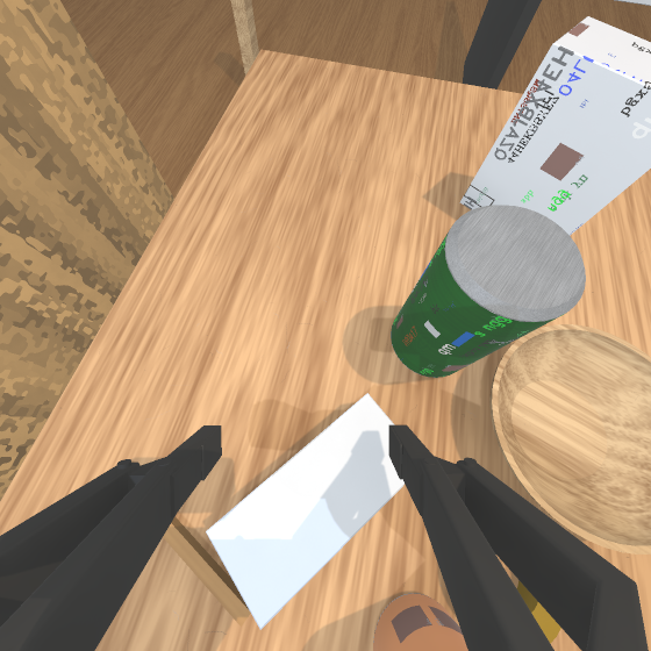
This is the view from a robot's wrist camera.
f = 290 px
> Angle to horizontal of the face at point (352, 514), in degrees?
0
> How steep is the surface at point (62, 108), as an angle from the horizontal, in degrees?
90
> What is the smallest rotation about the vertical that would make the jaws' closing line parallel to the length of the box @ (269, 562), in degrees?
39
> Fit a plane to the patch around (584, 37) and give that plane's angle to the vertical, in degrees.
90
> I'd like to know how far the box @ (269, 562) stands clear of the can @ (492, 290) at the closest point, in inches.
1.8
